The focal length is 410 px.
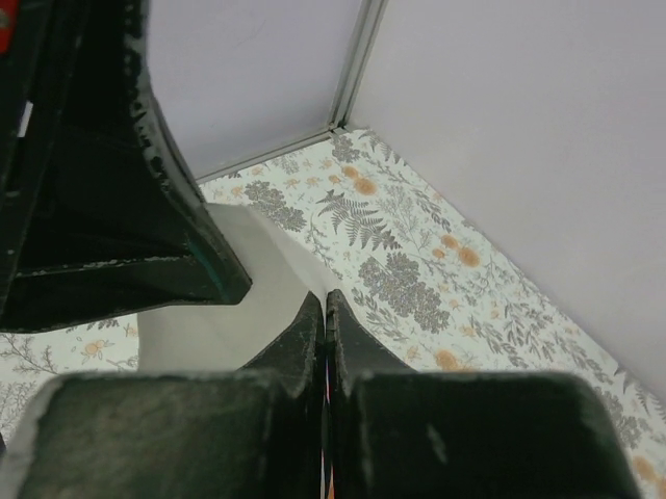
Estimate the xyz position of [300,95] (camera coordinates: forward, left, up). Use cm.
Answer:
(74.1, 5.7, 28.4)

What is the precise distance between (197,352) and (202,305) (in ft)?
0.06

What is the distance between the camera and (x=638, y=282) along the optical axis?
57.0 cm

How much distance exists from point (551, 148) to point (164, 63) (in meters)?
0.54

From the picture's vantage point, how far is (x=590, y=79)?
20.08 inches

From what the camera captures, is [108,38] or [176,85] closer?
[108,38]

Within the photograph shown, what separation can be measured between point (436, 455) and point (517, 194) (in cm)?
69.4

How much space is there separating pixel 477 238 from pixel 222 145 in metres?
0.47

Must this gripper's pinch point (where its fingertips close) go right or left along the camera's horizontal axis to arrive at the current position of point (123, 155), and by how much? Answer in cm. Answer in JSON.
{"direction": "left", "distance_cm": 4.5}

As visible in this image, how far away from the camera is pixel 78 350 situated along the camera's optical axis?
1.490 feet

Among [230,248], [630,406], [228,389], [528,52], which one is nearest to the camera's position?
[228,389]

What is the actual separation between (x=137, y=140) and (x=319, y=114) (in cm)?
77.8

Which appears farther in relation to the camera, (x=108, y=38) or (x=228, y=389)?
(x=108, y=38)

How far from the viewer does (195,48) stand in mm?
536

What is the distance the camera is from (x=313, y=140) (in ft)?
2.62

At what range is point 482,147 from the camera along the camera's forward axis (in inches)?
26.06

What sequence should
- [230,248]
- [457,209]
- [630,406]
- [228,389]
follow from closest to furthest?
[228,389] < [230,248] < [630,406] < [457,209]

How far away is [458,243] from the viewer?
699mm

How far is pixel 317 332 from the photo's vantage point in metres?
0.10

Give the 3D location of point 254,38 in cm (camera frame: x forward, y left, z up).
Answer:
(58.5, 11.1, 30.6)

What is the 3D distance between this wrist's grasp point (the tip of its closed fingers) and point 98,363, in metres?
0.41

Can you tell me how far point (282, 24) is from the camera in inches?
23.58

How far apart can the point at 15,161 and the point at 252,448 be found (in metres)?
0.07

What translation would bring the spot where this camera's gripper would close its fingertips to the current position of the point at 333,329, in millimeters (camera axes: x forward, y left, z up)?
(-44, -3, -3)

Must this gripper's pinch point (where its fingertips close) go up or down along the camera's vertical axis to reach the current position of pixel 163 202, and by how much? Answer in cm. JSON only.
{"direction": "up", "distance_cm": 3.1}

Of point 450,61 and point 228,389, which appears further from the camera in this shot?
point 450,61

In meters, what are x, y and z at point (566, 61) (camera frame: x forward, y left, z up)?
(0.521, -0.304, 0.244)
